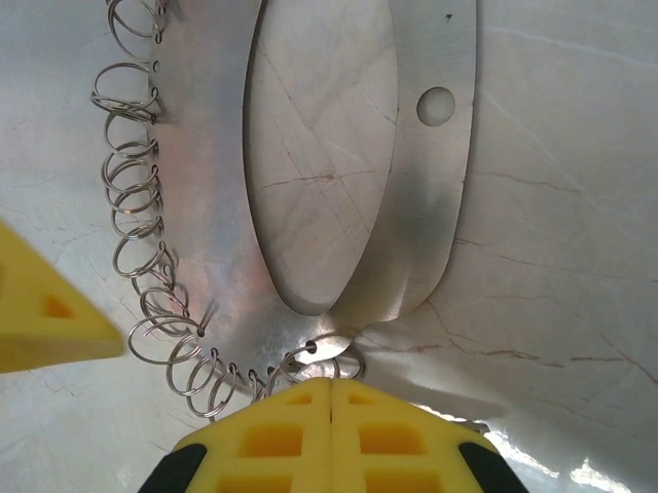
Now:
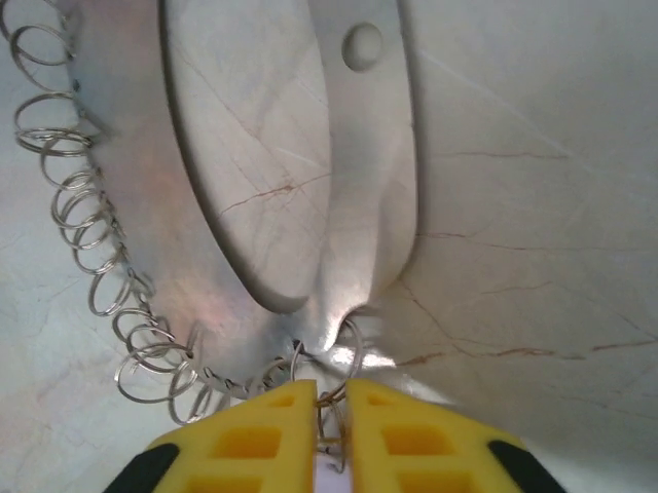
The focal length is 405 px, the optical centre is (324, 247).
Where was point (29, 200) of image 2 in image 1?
[70, 146]
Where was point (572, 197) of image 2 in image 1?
[577, 226]
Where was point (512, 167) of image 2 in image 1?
[531, 193]
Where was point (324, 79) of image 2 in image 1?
[384, 89]
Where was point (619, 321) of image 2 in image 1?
[597, 338]
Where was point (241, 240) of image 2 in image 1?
[273, 217]
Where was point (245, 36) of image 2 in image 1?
[320, 39]
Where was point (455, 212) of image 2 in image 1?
[475, 222]
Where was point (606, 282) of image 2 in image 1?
[592, 303]
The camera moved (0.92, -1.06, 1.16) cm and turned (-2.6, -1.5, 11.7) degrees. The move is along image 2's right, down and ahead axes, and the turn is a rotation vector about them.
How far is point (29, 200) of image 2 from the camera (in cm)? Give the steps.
In image 1: (70, 146)
Lens distortion: small
With the camera's turn undone = (70, 146) rotated by (2.6, 1.5, -11.7) degrees = (65, 181)
Disparity in x = 65 - 29 = 36 px
Pixels from centre = 65 - 324 = -259 px
Depth = (focal length × move right - pixels from centre × move ahead) / disparity = (405 × 0.92 - (-259) × 1.16) / 36 = (372.6 - (-300.44)) / 36 = 673.04 / 36 = 18.7 cm
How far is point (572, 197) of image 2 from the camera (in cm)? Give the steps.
In image 1: (577, 226)
Lens distortion: small
With the camera's turn undone = (577, 226) rotated by (2.6, 1.5, -11.7) degrees = (582, 154)
Disparity in y = 154 - 197 = -43 px
Pixels from centre = 154 - 247 = -93 px
Depth = (focal length × move down - pixels from centre × move ahead) / disparity = (405 × (-1.06) - (-93) × 1.16) / (-43) = (-429.3 - (-107.88)) / (-43) = -321.42 / (-43) = 7.5 cm
